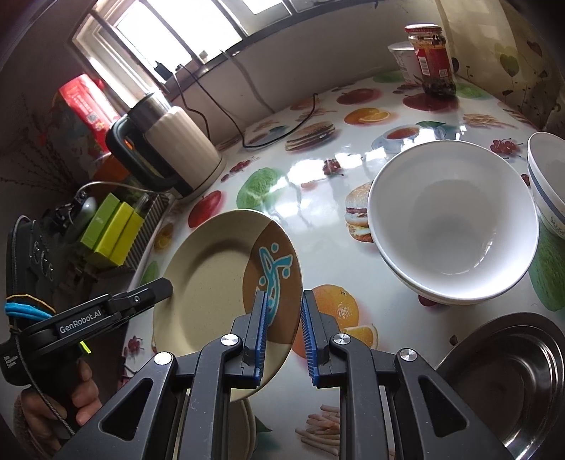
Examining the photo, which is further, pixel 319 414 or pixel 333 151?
pixel 333 151

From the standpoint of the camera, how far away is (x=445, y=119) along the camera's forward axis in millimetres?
220

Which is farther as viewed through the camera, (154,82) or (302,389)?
(154,82)

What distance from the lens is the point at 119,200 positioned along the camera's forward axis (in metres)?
0.443

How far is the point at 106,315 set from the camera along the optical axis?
0.320ft

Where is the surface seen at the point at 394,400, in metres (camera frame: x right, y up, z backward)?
(0.038, -0.057, -0.049)

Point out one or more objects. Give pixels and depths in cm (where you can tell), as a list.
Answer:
- steel dish (513, 383)
- white tub (403, 60)
- red-labelled jar (433, 60)
- blue-rimmed bowl (547, 183)
- cream kettle (175, 148): 36.0 cm
- large white bowl (456, 226)

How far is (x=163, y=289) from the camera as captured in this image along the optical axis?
165 mm

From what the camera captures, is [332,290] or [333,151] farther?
[333,151]

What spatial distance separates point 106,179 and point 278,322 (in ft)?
2.037

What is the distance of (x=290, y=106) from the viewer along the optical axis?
1.656 feet

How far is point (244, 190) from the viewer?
34.4 cm

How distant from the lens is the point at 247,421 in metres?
0.125

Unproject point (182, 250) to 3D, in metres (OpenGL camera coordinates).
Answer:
(-0.092, -0.018, -0.187)

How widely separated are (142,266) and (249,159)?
1.093 ft

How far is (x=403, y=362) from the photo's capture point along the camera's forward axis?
0.056m

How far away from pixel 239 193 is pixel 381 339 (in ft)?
0.954

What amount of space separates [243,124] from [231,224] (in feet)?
1.644
